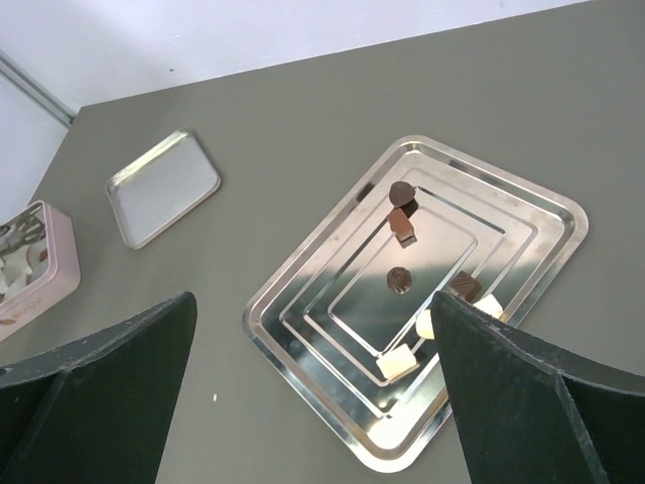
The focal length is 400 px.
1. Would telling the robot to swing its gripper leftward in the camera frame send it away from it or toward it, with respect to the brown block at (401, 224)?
Away from it
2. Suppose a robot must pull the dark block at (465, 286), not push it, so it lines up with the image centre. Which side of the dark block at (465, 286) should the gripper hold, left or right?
Left
